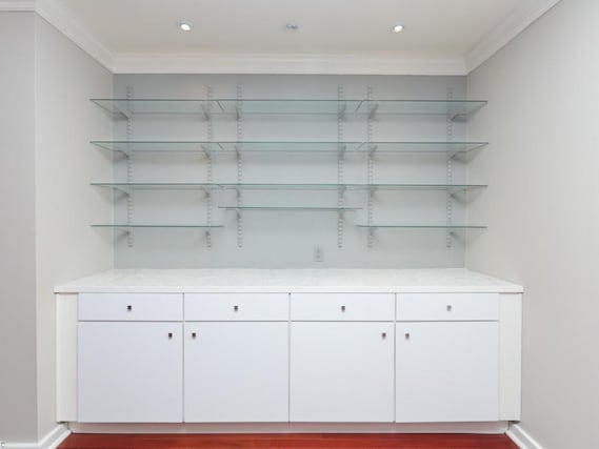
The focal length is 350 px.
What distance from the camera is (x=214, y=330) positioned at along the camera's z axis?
2095 mm

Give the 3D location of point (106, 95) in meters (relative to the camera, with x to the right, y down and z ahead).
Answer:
(-1.42, -0.96, 2.62)

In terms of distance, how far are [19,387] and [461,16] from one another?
3.29 meters

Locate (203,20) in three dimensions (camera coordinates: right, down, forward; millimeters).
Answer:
(-583, -1244, 2155)

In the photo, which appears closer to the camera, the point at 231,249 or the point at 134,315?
the point at 134,315

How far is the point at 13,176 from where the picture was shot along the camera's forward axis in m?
1.90

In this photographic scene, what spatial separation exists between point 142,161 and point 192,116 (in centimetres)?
51

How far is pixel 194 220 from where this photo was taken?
107 inches

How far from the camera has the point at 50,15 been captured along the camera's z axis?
198 cm

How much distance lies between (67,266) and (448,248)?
2.64 metres

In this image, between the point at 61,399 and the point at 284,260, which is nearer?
the point at 61,399

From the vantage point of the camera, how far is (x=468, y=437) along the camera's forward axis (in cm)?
213

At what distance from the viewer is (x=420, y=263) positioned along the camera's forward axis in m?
2.73

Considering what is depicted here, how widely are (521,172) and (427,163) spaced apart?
2.41 ft

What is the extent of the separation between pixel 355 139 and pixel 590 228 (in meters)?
1.58

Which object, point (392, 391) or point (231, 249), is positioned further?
point (231, 249)

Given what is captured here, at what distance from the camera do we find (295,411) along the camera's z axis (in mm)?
2094

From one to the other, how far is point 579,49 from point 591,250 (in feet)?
3.09

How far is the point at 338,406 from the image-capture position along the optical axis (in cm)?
209

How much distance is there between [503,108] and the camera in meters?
2.24

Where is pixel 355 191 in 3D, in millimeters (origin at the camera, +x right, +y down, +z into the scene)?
(430, -251, 2708)
